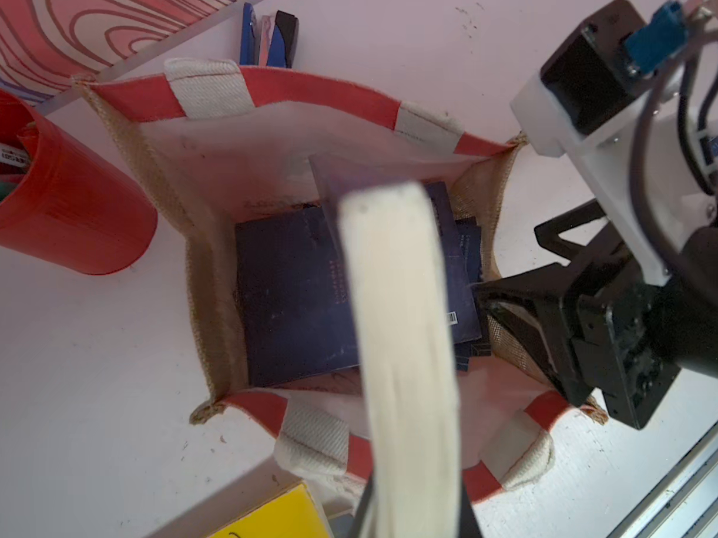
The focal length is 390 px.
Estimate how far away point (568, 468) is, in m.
0.402
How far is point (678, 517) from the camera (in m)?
0.396
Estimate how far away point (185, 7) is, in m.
0.503
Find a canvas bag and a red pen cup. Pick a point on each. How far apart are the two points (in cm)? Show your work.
Canvas bag: pixel (215, 128), depth: about 25.3 cm
Red pen cup: pixel (79, 216), depth: about 33.3 cm
Offset in the image plane: about 16.1 cm
Depth offset = 33.3 - 25.3 = 8.0 cm
Distance = sqrt(offset in the image plane^2 + depth offset^2) = sqrt(16.1^2 + 8.0^2) = 18.0 cm
